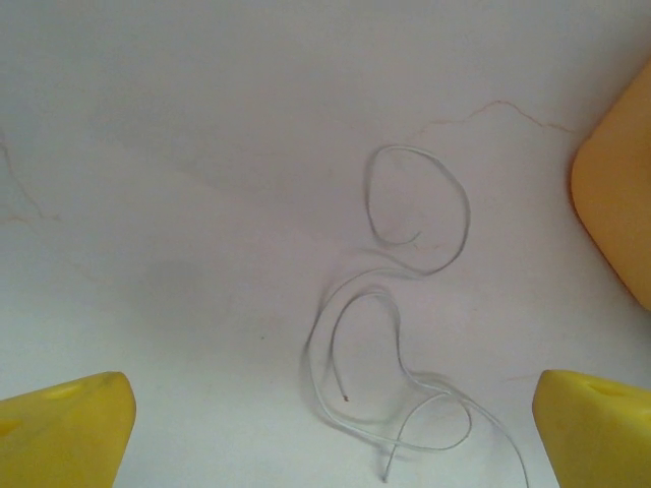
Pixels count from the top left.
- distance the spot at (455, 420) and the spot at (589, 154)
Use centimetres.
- 17.9 centimetres
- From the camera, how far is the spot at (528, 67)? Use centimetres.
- 25.7 centimetres
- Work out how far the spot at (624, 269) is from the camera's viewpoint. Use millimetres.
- 252 millimetres
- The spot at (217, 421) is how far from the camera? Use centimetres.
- 16.8 centimetres
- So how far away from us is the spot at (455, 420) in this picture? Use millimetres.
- 210 millimetres
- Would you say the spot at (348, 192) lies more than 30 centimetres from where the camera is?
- no
